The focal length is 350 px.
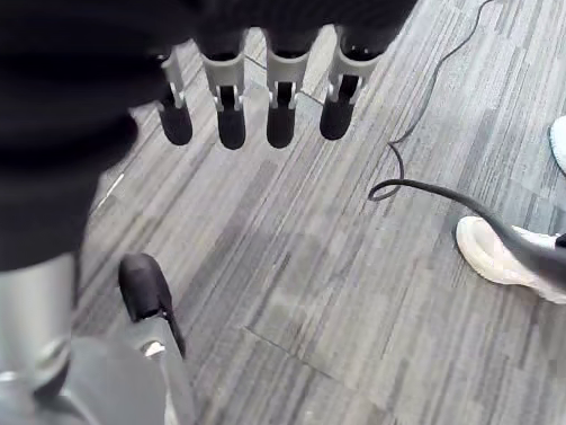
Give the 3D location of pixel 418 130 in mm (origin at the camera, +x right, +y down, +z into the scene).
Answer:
(286, -174, 756)

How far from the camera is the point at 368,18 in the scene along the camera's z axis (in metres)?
0.084

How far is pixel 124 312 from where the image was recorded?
0.545 m

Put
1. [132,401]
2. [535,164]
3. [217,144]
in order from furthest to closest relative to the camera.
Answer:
[535,164] → [217,144] → [132,401]

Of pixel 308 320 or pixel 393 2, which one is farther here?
pixel 308 320

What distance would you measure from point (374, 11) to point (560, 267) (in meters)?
0.197

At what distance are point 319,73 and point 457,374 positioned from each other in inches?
24.85

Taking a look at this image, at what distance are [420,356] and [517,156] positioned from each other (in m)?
0.498

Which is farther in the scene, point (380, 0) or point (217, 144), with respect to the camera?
point (217, 144)

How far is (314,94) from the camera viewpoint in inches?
28.78

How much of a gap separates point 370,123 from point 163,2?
722 millimetres

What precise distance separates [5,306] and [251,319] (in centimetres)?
48.6

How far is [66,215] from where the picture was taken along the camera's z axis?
3.31 inches

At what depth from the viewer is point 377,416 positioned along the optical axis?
22.47 inches

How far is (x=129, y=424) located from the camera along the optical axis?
0.756 feet

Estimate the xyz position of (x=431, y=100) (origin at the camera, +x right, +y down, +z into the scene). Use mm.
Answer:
(327, -245, 786)

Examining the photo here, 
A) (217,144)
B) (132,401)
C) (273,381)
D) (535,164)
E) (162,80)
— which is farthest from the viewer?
(535,164)

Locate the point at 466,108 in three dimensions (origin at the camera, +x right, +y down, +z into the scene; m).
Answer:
(0.409, -0.231, 0.799)

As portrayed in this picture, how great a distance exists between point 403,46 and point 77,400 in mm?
876

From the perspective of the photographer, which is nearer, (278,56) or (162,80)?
(162,80)

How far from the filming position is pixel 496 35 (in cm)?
87.9

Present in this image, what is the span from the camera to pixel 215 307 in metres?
0.571

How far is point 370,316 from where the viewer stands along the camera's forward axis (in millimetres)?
616
